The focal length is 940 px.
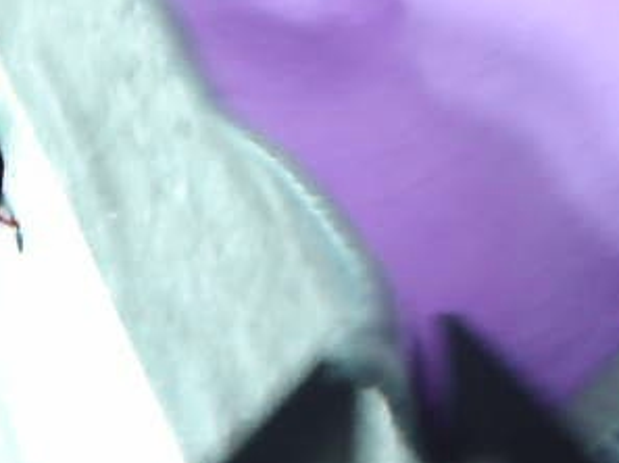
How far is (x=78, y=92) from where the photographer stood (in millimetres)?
444

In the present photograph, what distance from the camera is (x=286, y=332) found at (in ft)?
0.98

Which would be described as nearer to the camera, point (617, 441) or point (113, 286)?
point (617, 441)

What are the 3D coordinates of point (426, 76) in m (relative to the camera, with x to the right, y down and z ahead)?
(0.023, -0.031, 0.183)

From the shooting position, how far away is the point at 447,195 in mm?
160

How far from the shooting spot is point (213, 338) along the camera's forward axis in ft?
1.14

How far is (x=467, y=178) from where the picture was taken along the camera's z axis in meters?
0.16

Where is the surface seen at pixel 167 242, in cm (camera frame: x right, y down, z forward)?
(-5.4, 0.4, 37.1)

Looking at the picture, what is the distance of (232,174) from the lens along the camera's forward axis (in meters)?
0.32

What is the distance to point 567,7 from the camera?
0.529ft

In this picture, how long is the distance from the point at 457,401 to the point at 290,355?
19.8 centimetres

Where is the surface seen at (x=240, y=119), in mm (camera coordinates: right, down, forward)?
(-14, -23, 194)

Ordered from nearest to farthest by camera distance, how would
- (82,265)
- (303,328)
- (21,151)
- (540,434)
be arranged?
(540,434) → (303,328) → (82,265) → (21,151)

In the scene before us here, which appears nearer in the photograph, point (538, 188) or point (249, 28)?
point (538, 188)

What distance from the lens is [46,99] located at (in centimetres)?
48.9

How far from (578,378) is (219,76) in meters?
0.11

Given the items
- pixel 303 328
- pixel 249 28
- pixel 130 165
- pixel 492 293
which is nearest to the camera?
pixel 492 293

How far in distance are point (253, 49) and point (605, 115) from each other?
0.08 meters

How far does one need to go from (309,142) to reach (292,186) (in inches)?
0.71

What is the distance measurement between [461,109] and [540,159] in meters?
0.02

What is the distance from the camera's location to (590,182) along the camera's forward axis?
0.15 meters

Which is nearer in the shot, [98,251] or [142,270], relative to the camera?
[142,270]

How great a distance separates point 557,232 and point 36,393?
0.47m
